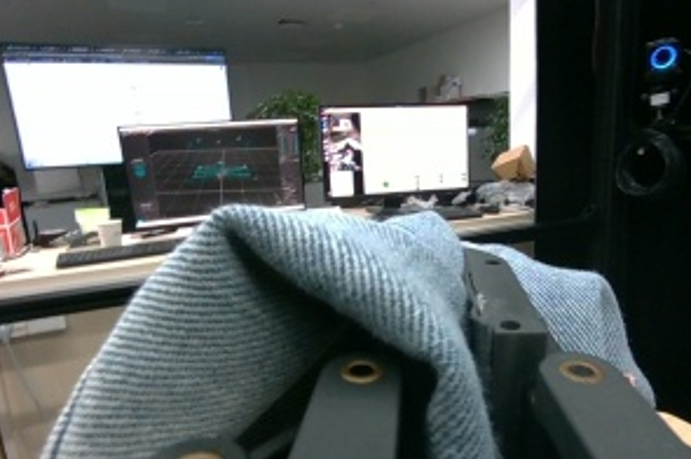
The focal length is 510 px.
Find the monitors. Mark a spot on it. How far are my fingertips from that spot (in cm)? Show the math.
Where the fingertips would meet: at (441, 289), depth ≈ 11.4 cm
Monitors: at (394, 153), depth ≈ 199.0 cm
Forward = object depth - fingertip depth = 199.0 - 11.4 = 187.6 cm
Right of the fingertips ≈ -2.4 cm
Down from the fingertips ≈ -40.9 cm
Total distance = √(forward² + right² + down²) = √(187.6² + (-2.4)² + (-40.9)²) = 192.0 cm
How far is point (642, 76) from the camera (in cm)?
127.1
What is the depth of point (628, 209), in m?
1.402
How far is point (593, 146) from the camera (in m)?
1.402
